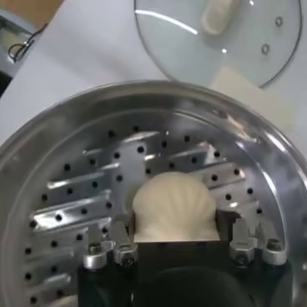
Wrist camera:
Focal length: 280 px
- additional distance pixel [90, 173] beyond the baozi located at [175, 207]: 4.0 cm
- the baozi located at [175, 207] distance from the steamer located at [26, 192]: 13.8 cm
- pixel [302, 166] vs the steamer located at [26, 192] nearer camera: Pixel [302, 166]
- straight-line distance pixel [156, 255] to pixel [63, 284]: 16.7 cm
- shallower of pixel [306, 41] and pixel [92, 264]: Pixel [92, 264]
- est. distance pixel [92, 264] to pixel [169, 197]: 10.3 cm
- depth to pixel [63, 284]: 26.9 cm
